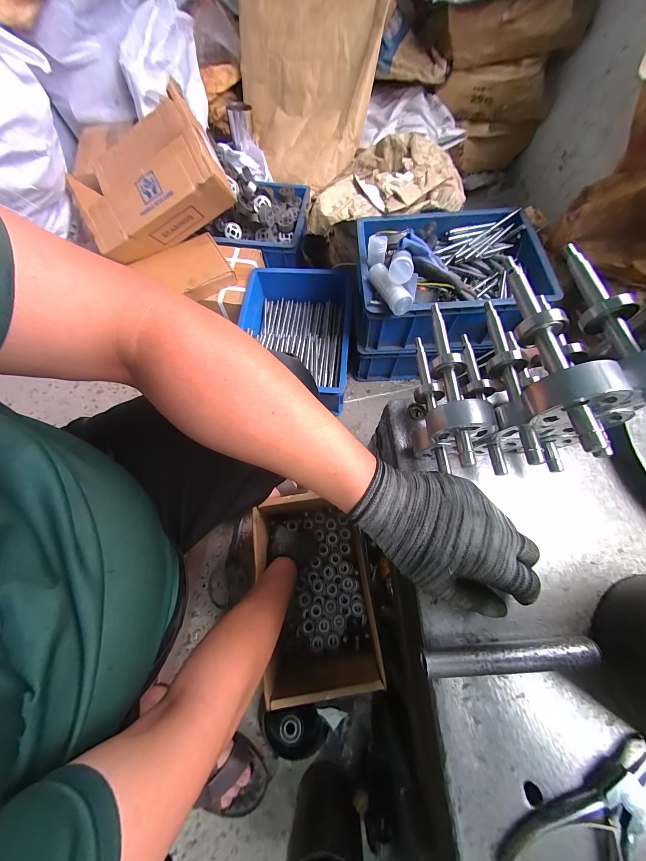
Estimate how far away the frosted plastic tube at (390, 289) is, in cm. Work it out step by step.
Opposite edges: (373, 265), (407, 312)
Physical size ≈ 11.7 cm
Size in pixels = √((407 − 373)² + (312 − 265)²) = 58 px
Focal length ≈ 290 px
Depth = focal length × physical size / size in pixels = 290 × 11.7 / 58 = 58.5 cm
